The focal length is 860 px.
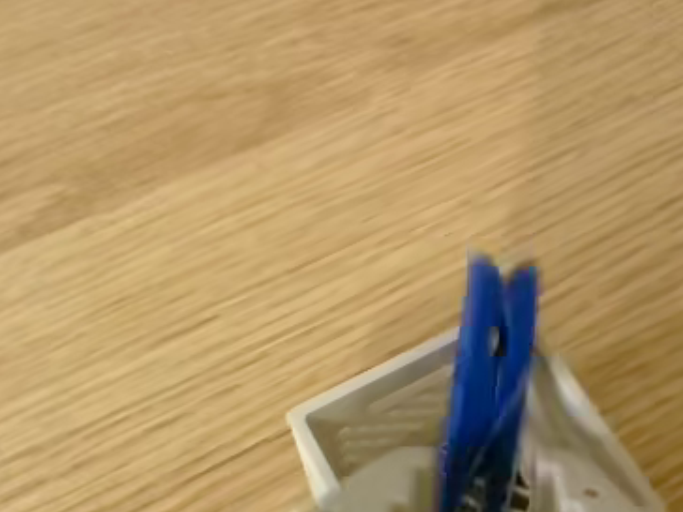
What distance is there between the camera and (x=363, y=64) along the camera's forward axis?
209mm

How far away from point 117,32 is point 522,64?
10.8 centimetres

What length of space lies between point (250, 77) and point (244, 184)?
3.2 cm

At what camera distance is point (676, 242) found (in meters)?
0.177

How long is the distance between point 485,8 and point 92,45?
10.6 centimetres

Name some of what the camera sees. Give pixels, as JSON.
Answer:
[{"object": "blue peg", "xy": [485, 383]}]

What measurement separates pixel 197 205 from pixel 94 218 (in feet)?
0.079

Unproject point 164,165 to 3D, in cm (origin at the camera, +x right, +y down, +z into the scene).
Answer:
(-4.1, -2.1, 19.4)

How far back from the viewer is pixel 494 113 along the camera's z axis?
0.654 ft

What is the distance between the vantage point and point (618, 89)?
0.202 m

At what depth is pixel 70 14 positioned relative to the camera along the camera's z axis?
0.227 metres

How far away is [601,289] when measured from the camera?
17.2cm

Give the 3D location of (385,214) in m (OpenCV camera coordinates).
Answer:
(0.009, -0.009, 0.184)

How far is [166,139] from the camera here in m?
0.198

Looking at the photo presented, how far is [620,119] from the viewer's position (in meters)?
0.196
